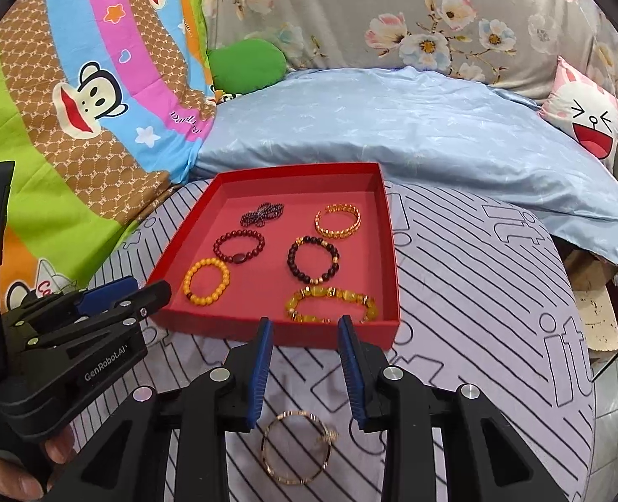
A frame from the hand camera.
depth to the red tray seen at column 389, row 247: 23.5 cm
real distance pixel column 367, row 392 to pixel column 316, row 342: 13.7 cm
